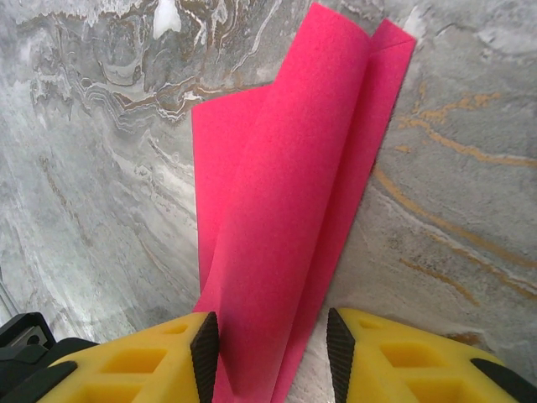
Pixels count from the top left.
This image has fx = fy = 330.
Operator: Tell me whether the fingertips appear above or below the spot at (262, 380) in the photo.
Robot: above
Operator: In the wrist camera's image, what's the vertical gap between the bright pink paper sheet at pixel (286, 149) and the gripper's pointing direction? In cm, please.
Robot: 5.1 up
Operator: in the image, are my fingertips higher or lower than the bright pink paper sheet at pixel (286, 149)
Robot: lower
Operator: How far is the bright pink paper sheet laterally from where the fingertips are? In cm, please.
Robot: 0.3 to the right
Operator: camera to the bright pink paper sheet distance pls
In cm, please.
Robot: 7.5
